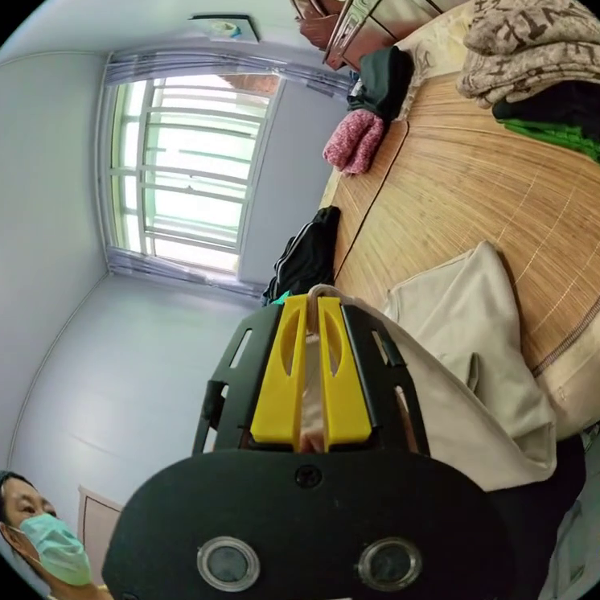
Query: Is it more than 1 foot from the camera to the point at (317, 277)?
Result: yep
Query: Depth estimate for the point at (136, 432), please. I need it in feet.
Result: 5.4
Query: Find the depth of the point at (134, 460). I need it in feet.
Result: 4.8
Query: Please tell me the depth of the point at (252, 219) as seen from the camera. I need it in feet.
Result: 8.3
